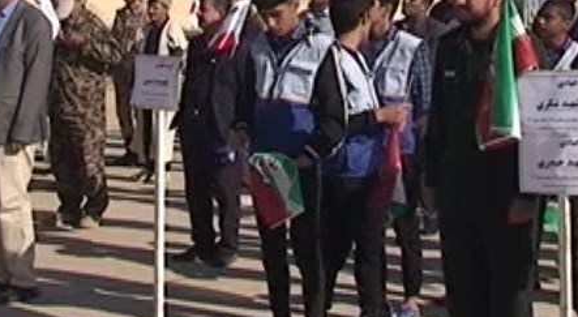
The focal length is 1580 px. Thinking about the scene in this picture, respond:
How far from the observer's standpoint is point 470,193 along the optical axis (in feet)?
22.2

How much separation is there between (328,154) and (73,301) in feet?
8.50

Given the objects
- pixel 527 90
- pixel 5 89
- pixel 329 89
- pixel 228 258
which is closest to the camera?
pixel 527 90

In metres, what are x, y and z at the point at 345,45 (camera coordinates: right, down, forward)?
(0.27, -0.56, 7.74)

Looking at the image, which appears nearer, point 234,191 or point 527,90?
point 527,90

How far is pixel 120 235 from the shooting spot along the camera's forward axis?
12117mm

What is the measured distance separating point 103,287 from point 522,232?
406cm

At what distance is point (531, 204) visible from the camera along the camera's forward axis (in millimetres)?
6503

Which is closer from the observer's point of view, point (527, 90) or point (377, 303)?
point (527, 90)

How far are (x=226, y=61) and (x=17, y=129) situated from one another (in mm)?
1981

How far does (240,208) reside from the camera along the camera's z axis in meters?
11.7

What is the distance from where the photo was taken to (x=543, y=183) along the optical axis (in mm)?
5841

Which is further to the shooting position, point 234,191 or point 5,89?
point 234,191

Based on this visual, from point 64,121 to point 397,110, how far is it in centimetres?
497

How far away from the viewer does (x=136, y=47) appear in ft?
48.6

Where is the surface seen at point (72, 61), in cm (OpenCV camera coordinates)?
(-166, -74, 1211)

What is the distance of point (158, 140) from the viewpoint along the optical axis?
24.3 feet

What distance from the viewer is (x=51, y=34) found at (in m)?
9.45

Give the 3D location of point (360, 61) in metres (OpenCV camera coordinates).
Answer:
(0.35, -0.48, 7.81)

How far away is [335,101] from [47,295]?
9.65ft

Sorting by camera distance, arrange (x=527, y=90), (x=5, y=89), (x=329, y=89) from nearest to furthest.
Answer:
(x=527, y=90), (x=329, y=89), (x=5, y=89)

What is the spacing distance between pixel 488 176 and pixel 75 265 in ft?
15.5

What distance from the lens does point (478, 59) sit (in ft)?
22.2
